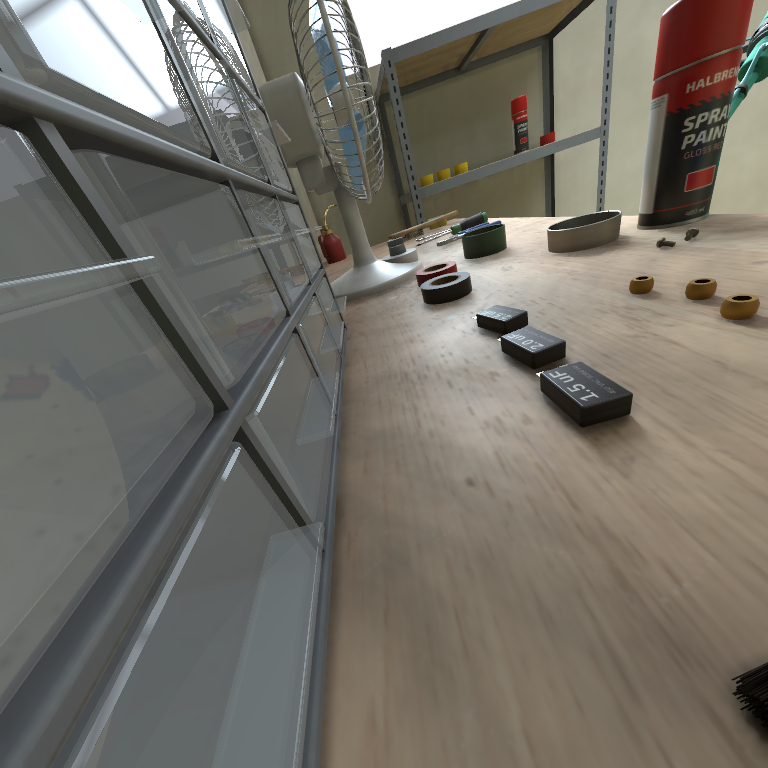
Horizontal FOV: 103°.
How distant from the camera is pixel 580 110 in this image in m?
1.643

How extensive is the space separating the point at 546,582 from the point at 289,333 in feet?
0.480

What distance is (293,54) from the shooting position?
144.5 cm

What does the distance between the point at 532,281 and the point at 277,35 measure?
1.975 m

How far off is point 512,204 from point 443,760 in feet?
7.401

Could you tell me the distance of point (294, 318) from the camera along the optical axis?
0.171 m

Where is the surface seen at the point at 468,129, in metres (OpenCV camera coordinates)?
(0.461, -1.387, 1.640)

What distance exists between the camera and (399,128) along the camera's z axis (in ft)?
4.127

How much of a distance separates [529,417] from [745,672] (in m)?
0.103

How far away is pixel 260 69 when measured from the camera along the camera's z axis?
140.9cm

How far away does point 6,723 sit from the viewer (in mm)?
33

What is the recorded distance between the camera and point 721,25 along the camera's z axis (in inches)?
10.66

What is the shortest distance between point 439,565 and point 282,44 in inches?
86.15

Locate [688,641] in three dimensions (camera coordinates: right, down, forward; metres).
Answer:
(0.078, 0.066, 0.077)

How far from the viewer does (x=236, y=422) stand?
0.279ft

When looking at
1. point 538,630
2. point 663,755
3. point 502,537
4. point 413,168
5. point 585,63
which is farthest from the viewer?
point 585,63

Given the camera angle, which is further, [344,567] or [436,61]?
[436,61]

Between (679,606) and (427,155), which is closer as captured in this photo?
(679,606)

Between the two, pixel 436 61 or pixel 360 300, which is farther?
pixel 436 61

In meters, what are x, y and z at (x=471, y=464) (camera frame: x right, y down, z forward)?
(0.042, 0.039, 0.145)

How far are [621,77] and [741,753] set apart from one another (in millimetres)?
2574

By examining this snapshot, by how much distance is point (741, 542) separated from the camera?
0.091 metres

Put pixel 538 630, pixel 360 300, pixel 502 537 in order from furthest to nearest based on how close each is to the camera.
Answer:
pixel 360 300
pixel 502 537
pixel 538 630
